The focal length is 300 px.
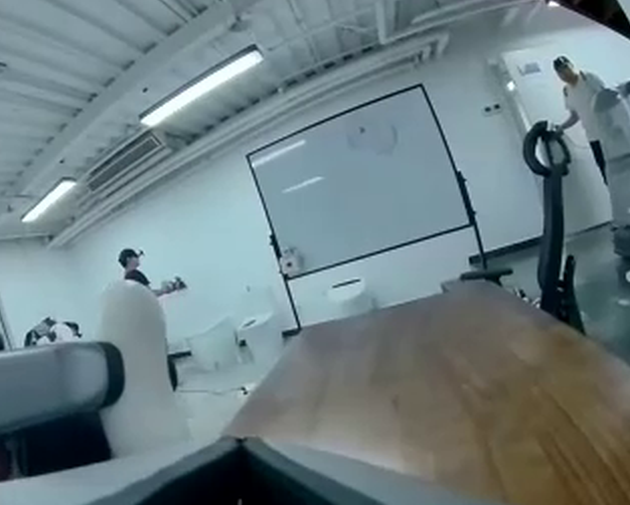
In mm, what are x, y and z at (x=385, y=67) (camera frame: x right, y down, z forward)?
(845, -2052, 3241)

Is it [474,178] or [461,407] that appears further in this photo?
[474,178]

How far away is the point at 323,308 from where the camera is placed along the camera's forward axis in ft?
11.639

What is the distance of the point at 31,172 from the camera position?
2378 mm

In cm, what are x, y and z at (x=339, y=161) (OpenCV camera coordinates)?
(16.0, -56.7, 192.6)

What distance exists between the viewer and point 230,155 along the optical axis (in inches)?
145.20

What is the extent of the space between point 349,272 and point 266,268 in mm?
1003

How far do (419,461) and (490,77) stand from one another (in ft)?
13.288

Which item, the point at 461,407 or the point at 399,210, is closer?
the point at 461,407

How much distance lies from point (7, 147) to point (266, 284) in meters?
3.288

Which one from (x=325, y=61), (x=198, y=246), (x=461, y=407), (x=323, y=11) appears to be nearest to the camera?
(x=461, y=407)

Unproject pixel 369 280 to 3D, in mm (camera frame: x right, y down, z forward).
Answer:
(609, 307, 3437)

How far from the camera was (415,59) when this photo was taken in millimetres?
3182

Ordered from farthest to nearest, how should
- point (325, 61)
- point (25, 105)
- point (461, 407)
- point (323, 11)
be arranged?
point (325, 61), point (323, 11), point (25, 105), point (461, 407)

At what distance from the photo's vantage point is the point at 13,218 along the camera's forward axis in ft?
9.917

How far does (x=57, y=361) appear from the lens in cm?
7.8

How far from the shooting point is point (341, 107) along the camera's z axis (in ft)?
11.346

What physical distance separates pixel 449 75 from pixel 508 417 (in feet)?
12.641

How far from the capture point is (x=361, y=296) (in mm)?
2910

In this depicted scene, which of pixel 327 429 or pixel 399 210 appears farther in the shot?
pixel 399 210

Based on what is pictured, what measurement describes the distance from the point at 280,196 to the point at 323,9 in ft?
5.999

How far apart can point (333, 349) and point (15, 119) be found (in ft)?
10.409

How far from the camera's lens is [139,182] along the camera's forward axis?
11.438 feet
